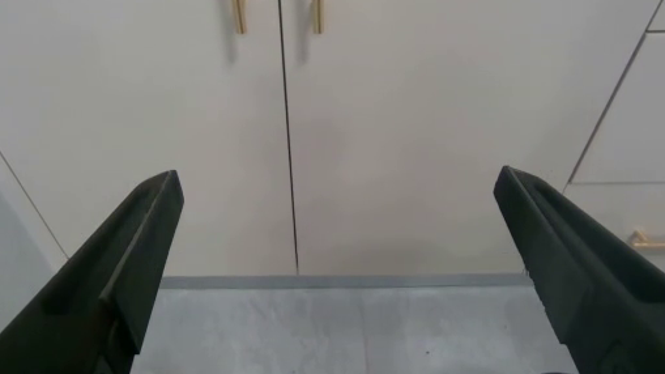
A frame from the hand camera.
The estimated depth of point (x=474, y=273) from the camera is 30.6 in.
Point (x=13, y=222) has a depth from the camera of 24.6 in.
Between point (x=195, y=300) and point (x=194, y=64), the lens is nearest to point (x=194, y=64).
